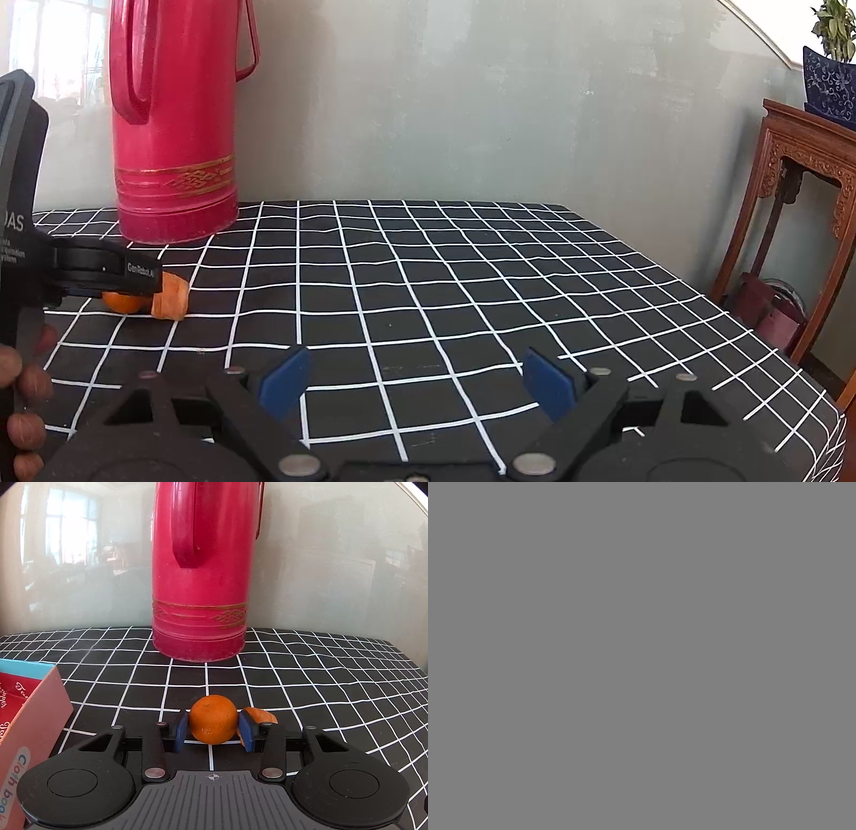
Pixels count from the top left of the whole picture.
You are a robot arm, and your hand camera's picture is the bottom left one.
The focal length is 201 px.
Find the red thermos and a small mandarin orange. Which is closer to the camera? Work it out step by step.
Red thermos: pixel (199, 570), depth: about 20.5 cm
Small mandarin orange: pixel (213, 719), depth: about 13.1 cm
Depths: 13.1 < 20.5
Answer: small mandarin orange
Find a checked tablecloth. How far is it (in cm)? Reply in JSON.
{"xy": [321, 685], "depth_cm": 23.6}
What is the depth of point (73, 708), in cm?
17.0
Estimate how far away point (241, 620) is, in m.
0.27
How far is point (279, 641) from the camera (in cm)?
33.5
